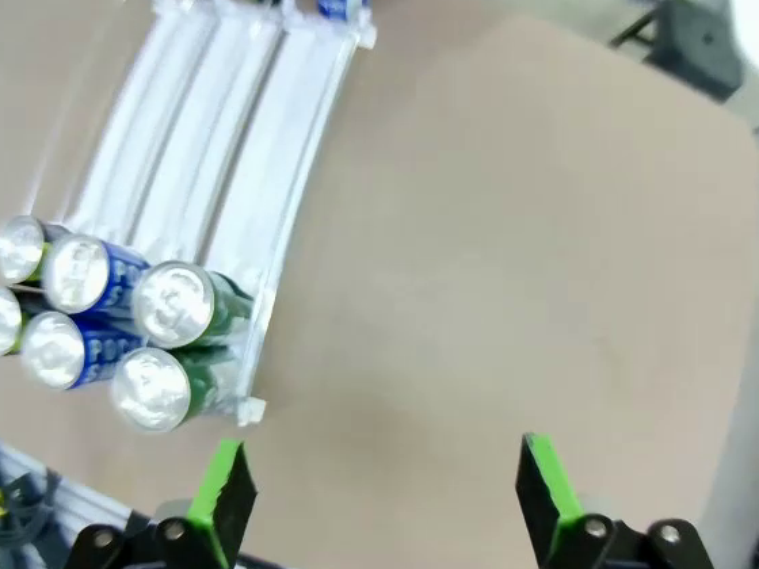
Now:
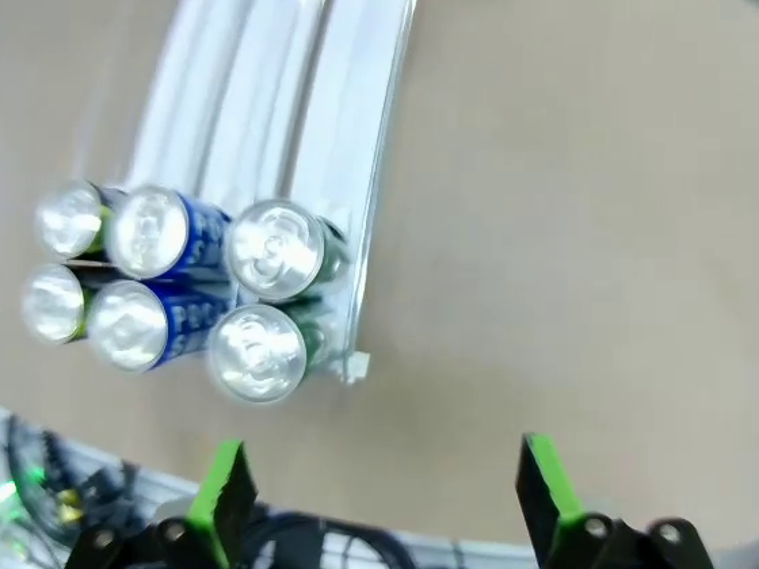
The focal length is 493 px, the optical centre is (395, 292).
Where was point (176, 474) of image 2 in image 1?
[92, 488]
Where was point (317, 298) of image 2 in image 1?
[220, 347]
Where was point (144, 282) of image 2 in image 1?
[70, 315]
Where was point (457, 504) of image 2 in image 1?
[336, 544]
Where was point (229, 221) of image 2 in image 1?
[146, 271]
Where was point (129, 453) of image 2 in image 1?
[53, 462]
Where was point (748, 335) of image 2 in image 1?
[635, 415]
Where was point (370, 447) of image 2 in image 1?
[260, 483]
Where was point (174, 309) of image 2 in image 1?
[92, 342]
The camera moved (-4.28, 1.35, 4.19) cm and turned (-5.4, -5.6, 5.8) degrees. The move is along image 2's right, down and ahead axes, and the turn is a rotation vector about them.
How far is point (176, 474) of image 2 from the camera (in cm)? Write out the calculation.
Same point in image 1: (92, 488)
Lens distortion: too large to triangulate
Depth ≈ 38.8 cm
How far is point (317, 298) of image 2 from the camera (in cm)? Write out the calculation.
Same point in image 1: (220, 347)
Lens distortion: too large to triangulate
Depth ≈ 37.2 cm
